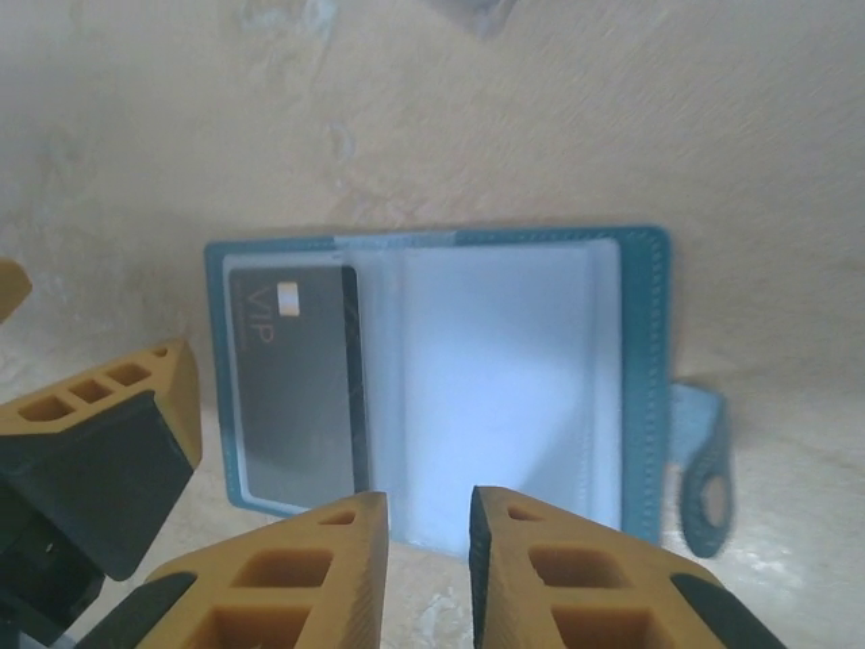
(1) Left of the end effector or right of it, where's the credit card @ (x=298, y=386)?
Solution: Left, that's it.
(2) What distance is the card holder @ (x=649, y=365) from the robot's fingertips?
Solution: The gap is 78 mm.
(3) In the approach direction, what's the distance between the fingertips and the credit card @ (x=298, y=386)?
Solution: 89 mm or so.
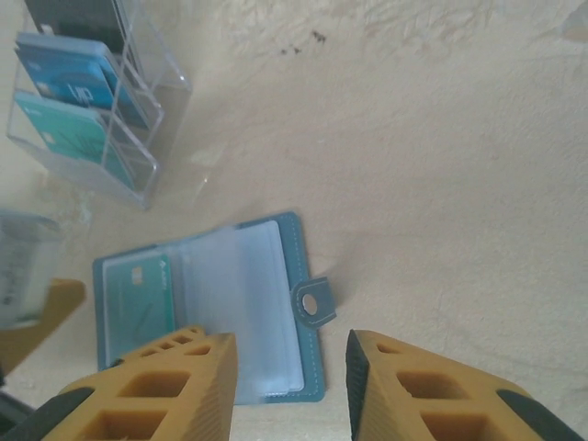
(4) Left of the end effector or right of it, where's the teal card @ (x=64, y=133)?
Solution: Left, that's it.
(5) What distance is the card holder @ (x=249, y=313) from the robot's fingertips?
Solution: The gap is 128 mm.
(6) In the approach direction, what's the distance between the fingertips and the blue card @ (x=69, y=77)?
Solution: 177 mm or so.
